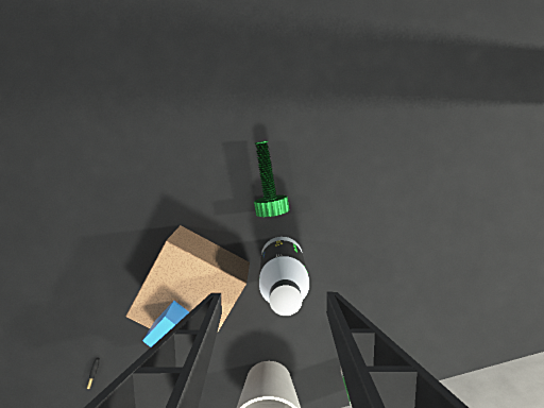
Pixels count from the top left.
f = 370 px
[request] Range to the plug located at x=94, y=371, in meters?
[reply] 0.475 m
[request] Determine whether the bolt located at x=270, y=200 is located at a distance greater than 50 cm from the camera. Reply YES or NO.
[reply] NO
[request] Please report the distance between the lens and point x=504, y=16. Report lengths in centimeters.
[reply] 39.7 cm
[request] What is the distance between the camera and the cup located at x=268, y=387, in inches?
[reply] 16.5 in
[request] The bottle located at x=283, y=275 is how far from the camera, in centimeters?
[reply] 35.2 cm
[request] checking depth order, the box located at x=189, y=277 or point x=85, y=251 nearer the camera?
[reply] The box located at x=189, y=277
